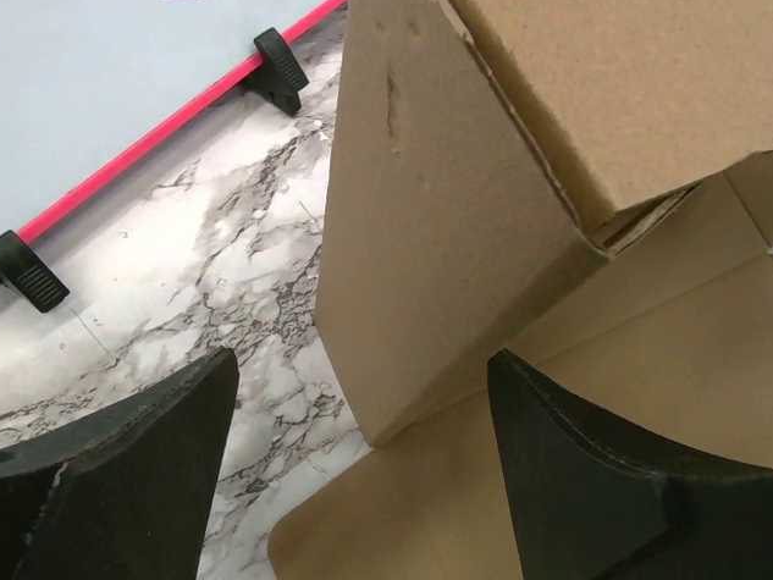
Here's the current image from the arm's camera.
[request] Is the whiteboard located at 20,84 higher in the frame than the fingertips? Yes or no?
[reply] yes
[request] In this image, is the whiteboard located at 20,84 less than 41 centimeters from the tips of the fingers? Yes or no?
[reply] yes
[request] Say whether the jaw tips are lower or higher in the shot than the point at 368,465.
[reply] higher
